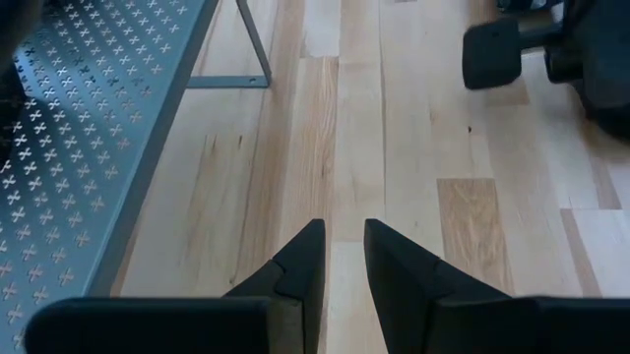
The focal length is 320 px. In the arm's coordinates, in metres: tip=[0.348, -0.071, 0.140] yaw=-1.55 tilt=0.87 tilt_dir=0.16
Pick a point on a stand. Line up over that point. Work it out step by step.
Stand: at (89, 128)
Where the gripper would land: (365, 299)
Offset right in the picture ≈ -0.129 m
Offset up in the picture ≈ 0.065 m
Picture right, in the arm's axes = (cos(yaw), sin(yaw)) = (cos(-1.55), sin(-1.55)) = (0.021, -1.000)
Picture up, in the arm's axes = (-sin(yaw), cos(yaw)) = (1.000, 0.021)
Move = offset right × picture right + offset up × picture up = -0.129 × (0.021, -1.000) + 0.065 × (1.000, 0.021) = (0.062, 0.130) m
Goal = tip + move = (0.348, -0.071) + (0.062, 0.130) = (0.410, 0.059) m
Distance to move = √(0.062² + 0.130²) = 0.144 m
Lined up to begin with (within 0.02 m)? 0.144 ≥ 0.02, so no
